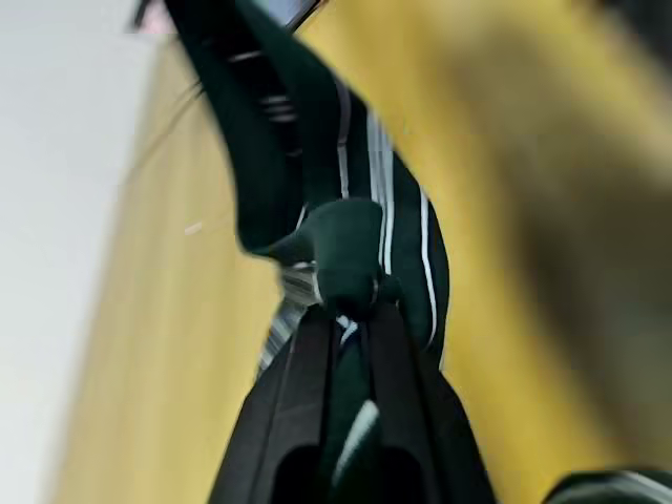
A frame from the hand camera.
The photo places pixel [500, 23] at a depth of 13 inches.
The camera's distance to pixel [475, 185] is greater than its distance to pixel [560, 400] by 3 inches.
Pixel [542, 58] is more remote from the camera than pixel [265, 383] by 9 inches.
Pixel [612, 212] sits 9 inches from the camera.
The vector from pixel [612, 212] to pixel [332, 381] has a length of 11 inches.
The Euclidean distance from pixel [560, 400] to pixel [265, 383] measures 9 inches.
